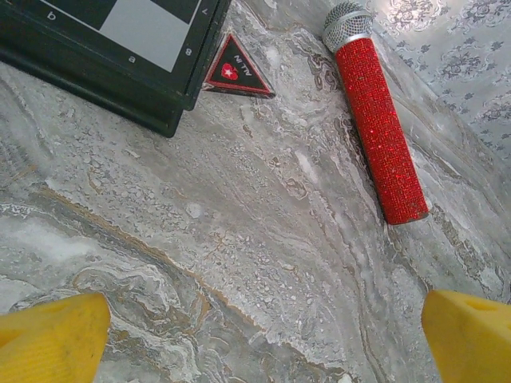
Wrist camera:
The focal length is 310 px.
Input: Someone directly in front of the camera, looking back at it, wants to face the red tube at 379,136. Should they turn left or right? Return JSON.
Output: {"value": "left"}
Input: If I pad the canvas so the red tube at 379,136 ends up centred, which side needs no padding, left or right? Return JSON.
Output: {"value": "left"}
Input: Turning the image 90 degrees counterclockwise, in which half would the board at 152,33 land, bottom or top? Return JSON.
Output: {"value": "bottom"}
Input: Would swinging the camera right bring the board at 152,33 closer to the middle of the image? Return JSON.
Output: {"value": "no"}
